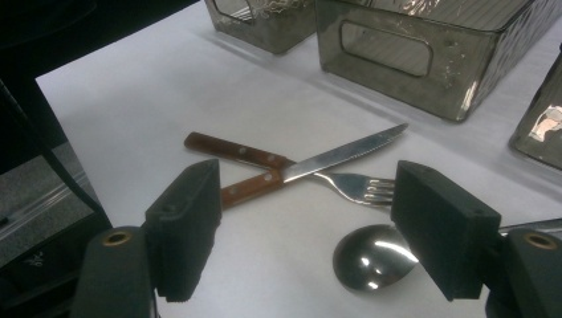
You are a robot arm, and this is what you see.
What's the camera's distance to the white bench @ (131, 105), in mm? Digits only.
328
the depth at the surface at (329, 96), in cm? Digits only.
27.8
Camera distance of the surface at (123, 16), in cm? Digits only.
103.4
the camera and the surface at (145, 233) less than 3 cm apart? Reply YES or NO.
NO
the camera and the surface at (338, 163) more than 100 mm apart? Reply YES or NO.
YES
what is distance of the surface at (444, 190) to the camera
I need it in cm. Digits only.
7.8
